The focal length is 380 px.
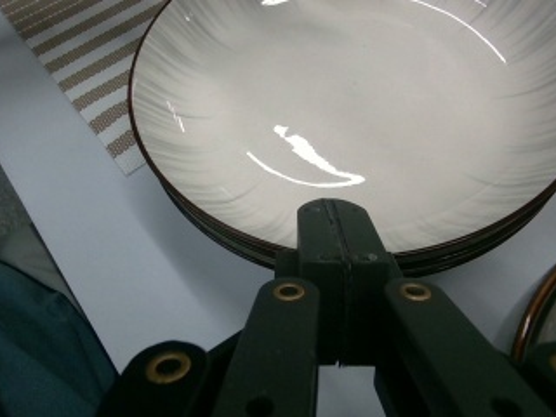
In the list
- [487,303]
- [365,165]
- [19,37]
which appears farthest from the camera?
[19,37]

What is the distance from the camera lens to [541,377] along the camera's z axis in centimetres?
5.0

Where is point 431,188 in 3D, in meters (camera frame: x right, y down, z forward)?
(0.064, -0.008, 0.154)

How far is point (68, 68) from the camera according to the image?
0.793 ft

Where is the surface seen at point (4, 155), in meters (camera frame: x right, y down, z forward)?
(-0.149, -0.029, 0.213)

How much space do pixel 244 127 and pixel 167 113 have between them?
35mm

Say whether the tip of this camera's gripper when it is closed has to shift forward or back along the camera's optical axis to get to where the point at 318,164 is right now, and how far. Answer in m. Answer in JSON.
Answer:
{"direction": "forward", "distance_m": 0.060}

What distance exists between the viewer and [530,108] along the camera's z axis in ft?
0.490

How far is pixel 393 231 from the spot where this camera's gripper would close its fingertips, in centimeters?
4.2

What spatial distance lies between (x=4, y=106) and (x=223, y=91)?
142mm

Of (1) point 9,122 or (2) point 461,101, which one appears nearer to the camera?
(2) point 461,101

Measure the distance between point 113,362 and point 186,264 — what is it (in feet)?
0.152

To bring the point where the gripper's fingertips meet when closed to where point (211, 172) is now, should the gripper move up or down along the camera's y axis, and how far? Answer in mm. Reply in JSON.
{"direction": "up", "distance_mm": 22}

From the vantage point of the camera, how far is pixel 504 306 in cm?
13.9

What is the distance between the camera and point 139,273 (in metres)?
0.168

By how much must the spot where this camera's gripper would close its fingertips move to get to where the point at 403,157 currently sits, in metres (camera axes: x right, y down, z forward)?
(0.041, -0.029, 0.054)

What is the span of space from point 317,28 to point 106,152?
131 mm

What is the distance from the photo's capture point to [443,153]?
16.2cm

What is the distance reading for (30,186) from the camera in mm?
200

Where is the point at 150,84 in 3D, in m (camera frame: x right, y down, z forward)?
(-0.057, -0.055, 0.171)

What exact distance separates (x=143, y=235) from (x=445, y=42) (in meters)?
0.176

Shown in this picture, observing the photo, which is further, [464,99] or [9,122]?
[9,122]

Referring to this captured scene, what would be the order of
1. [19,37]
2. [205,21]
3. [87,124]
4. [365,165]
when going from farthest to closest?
[19,37] > [87,124] > [205,21] > [365,165]

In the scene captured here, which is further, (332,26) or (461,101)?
(332,26)

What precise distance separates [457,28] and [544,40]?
42 millimetres

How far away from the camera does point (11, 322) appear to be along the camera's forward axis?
179 mm

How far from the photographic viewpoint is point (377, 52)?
19.4cm
